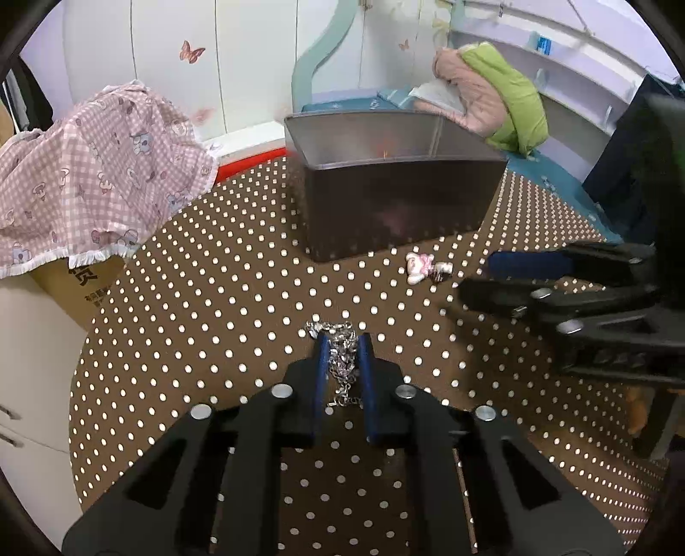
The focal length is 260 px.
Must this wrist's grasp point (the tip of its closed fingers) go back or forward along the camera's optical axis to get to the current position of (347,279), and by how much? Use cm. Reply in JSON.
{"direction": "forward", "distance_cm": 3.1}

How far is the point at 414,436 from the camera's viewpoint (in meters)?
0.057

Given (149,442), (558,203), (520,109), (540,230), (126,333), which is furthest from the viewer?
(520,109)

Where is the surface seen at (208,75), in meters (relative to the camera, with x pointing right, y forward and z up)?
(-0.627, 0.841, 0.937)

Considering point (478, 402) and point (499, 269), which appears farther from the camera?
point (499, 269)

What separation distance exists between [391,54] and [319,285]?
5.626ft

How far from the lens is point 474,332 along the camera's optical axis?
14.0cm

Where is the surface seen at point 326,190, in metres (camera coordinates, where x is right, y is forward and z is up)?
(-0.008, 0.126, 0.042)

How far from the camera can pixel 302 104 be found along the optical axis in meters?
1.190

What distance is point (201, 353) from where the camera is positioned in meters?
0.128

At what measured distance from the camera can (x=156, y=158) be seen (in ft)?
2.313

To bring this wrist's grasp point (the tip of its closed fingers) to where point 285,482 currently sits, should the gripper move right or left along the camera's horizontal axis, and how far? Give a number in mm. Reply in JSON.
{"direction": "left", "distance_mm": 25}

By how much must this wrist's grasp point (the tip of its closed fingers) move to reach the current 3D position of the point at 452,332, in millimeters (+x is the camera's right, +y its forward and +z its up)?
(63, 9, 2)

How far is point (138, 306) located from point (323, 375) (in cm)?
14.4

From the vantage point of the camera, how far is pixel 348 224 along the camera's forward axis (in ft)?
0.491

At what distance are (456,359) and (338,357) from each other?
0.210 ft

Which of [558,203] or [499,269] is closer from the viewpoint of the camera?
[499,269]

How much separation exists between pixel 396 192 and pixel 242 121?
1.350 metres

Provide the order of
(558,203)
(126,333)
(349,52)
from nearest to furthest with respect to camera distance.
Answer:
(126,333)
(558,203)
(349,52)

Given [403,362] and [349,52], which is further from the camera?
[349,52]

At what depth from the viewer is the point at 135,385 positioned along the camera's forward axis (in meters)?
0.108

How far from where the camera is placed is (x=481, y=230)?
19.7cm

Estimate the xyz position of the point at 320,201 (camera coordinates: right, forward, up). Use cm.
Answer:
(-1.1, 13.1, 3.8)

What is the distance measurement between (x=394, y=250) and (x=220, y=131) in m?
1.339

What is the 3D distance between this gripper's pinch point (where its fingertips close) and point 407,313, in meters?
0.043

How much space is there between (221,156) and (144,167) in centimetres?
35.7

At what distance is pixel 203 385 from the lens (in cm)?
11.6
